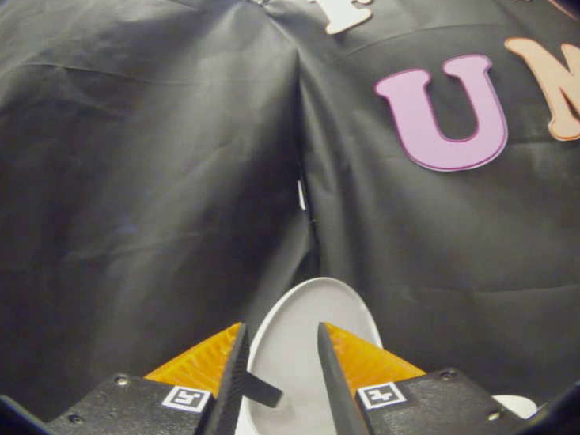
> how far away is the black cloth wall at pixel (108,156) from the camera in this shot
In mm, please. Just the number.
273
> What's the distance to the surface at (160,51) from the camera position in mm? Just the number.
334
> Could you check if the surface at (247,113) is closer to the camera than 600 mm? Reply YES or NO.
YES
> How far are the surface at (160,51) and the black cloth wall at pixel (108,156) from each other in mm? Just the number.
275
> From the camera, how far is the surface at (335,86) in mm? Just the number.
532
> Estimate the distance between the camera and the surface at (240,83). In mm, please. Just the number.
447
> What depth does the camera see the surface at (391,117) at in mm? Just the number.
475
